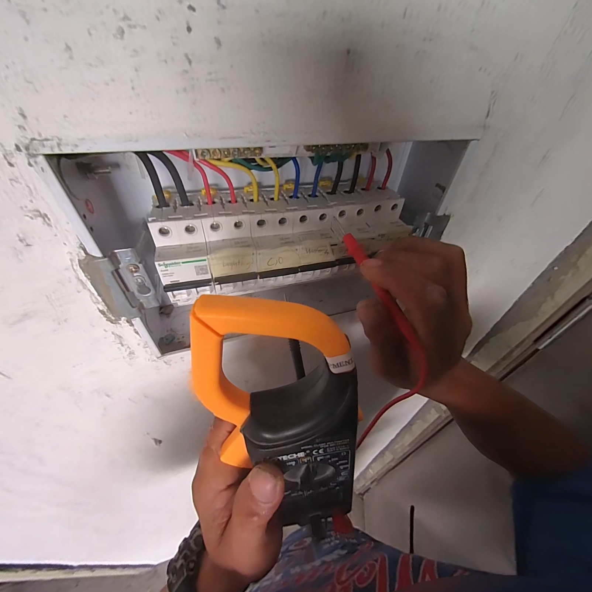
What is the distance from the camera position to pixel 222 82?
0.422ft

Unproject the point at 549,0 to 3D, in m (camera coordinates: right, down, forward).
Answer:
(0.148, -0.172, 0.148)

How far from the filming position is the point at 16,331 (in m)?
0.18

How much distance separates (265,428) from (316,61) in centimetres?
20.1

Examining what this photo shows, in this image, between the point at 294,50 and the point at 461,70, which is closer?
the point at 294,50

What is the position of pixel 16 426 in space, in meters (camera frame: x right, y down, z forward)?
(-0.272, 0.127, 0.246)

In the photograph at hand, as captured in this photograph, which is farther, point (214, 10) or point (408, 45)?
point (408, 45)

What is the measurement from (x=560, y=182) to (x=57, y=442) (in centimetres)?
61.4

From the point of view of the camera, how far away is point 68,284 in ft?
0.56

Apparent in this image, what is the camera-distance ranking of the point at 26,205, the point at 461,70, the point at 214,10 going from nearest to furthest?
the point at 214,10
the point at 26,205
the point at 461,70

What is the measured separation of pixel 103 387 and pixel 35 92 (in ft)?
0.79

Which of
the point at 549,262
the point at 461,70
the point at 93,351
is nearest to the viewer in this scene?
the point at 461,70

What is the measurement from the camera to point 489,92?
0.571ft

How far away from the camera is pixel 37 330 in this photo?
0.618ft

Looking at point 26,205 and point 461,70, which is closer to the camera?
point 26,205

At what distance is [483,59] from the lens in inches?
6.26

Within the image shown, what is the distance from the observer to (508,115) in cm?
19.0

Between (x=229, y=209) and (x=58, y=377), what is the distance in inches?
8.43

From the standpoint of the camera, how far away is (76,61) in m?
0.11

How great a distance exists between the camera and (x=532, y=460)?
0.28m

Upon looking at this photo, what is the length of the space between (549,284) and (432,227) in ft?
0.92

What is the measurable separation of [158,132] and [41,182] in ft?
0.22

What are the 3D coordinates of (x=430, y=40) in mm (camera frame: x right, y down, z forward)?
(76, -144, 143)
